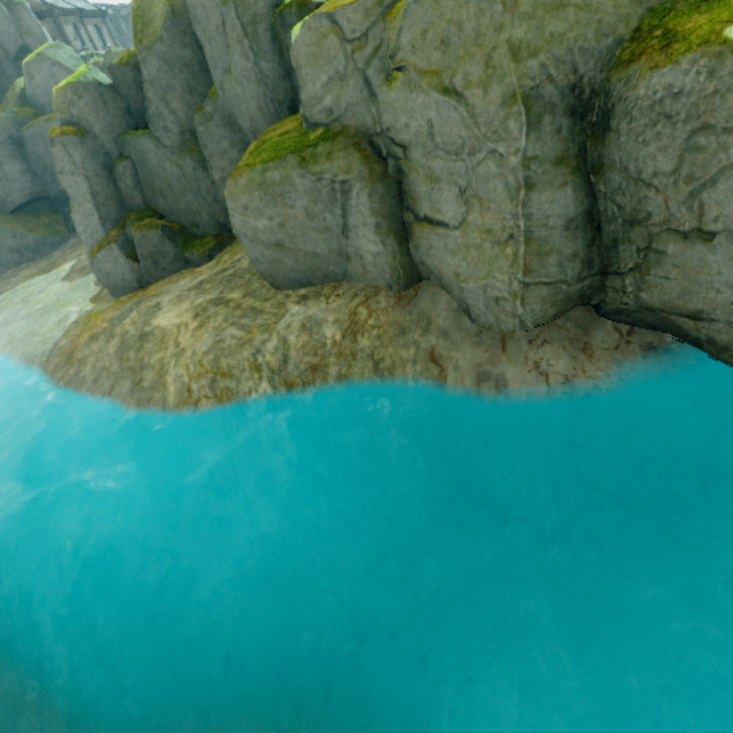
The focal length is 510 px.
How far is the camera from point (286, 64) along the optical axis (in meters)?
10.2

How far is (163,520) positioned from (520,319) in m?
7.55

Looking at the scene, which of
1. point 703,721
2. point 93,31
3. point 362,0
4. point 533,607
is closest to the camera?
point 703,721

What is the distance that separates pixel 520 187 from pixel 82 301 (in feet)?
51.6

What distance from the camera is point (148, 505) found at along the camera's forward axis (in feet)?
33.1

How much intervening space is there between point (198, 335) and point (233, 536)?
403cm

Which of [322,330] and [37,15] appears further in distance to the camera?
[37,15]

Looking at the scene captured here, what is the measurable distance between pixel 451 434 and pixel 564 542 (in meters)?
2.16

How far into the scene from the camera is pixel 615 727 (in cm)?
583

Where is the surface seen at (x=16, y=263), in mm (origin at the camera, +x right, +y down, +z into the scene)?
(-18146, -5404, 25960)

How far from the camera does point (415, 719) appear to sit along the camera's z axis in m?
7.49

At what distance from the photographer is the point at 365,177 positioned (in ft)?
27.9

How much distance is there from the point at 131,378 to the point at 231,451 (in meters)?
3.19

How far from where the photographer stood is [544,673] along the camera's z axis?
652 centimetres

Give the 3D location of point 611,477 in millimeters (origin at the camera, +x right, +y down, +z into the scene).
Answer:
(3260, 1450, 6948)

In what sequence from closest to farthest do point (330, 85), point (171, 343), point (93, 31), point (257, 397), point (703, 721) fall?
point (703, 721), point (330, 85), point (257, 397), point (171, 343), point (93, 31)

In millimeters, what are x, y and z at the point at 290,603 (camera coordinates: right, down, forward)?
(-1319, 4064, 9119)

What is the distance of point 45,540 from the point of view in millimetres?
10867

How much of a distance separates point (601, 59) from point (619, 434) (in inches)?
185

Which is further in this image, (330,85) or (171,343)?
(171,343)

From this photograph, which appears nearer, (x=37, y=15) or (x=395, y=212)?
(x=395, y=212)

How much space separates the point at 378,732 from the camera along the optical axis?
8002mm

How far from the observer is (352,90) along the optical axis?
8196 mm
